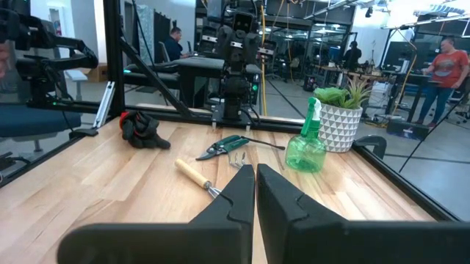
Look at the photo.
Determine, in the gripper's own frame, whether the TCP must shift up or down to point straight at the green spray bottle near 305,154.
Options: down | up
down
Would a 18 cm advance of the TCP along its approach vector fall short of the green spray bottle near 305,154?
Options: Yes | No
Yes
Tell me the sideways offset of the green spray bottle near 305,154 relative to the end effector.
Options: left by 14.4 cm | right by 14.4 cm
right by 14.4 cm
